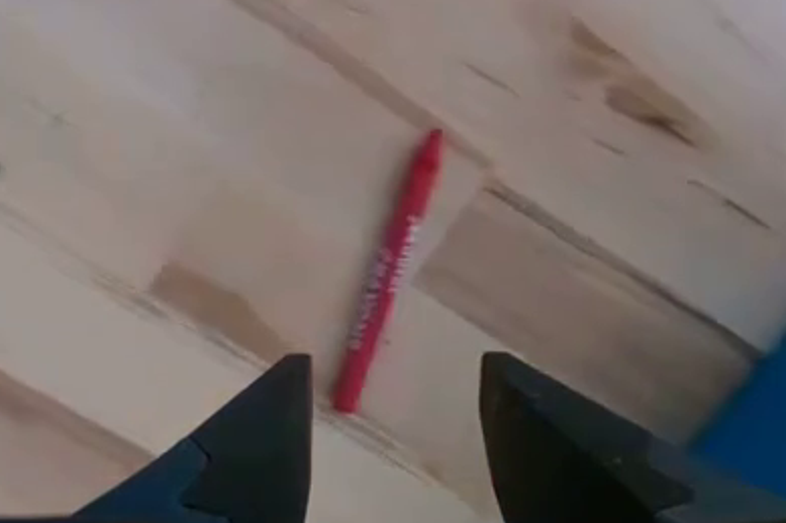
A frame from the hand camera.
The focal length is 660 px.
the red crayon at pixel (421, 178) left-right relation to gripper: Right
